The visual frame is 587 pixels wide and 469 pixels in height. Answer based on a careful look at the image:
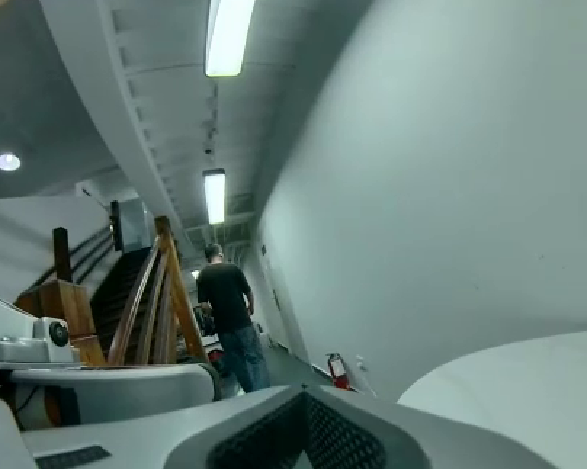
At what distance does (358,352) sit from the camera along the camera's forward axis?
1.41 meters

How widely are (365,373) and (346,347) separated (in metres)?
0.27

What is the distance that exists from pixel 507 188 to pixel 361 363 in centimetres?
144.0

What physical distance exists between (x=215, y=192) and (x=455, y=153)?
82.14 inches

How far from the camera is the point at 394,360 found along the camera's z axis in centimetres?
104.3

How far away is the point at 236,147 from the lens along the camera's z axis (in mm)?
2186

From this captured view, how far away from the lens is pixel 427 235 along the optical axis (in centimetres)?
77.1

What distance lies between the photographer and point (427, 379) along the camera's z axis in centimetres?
43.3

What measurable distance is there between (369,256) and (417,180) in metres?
0.49

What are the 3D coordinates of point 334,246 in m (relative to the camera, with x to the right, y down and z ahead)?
(0.277, 0.074, 1.460)

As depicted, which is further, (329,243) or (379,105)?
(329,243)

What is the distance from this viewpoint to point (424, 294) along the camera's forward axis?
81.2cm

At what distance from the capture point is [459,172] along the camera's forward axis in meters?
0.61

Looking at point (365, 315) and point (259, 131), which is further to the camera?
point (259, 131)

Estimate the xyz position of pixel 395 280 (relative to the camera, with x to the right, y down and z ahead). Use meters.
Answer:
(0.495, 0.212, 0.975)

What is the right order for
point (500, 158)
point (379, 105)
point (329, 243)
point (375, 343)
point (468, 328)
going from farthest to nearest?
point (329, 243), point (375, 343), point (379, 105), point (468, 328), point (500, 158)

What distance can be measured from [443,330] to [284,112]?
1.85m

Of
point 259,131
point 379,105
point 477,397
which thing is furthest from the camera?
point 259,131

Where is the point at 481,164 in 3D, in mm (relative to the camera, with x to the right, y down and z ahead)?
(550, -238, 533)

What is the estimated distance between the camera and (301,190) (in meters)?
1.77

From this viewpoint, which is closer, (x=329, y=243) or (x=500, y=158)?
(x=500, y=158)

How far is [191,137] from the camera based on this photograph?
6.017 feet

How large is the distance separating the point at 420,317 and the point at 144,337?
1358mm
